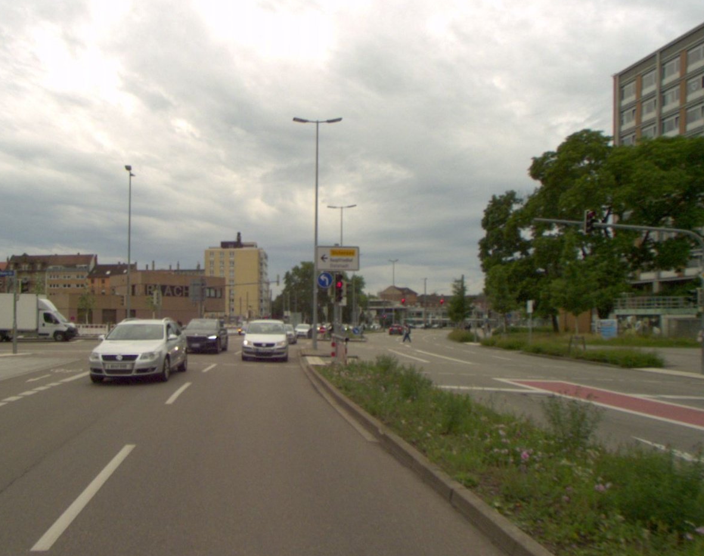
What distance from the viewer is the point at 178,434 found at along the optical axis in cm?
721

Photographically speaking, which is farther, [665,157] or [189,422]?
[665,157]

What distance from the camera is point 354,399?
970cm

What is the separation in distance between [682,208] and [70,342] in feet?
171

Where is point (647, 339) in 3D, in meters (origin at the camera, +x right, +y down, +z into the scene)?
(19.64, 4.51, 42.91)

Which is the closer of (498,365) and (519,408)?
(519,408)

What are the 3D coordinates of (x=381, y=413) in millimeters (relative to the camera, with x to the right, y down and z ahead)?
(337, 2019, 8142)

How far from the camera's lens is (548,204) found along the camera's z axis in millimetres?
57375

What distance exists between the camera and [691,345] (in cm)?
4076

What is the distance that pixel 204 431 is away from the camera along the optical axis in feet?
24.5

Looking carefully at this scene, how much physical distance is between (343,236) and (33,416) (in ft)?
142

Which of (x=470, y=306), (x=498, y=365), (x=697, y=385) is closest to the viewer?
(x=697, y=385)

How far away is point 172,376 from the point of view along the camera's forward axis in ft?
45.6

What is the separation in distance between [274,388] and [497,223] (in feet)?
177

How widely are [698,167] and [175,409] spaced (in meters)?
54.5

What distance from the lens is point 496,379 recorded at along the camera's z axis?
1777cm

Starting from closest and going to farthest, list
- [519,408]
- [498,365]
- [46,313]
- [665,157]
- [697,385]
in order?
[519,408] → [697,385] → [498,365] → [46,313] → [665,157]

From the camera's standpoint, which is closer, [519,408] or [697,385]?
[519,408]

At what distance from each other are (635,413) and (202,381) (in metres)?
9.31

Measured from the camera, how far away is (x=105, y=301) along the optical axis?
5882 centimetres

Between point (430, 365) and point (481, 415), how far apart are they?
14177 mm

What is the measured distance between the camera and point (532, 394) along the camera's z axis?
1421cm

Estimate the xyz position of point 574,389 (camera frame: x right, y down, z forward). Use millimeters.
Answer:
(5669, 3071, 16027)
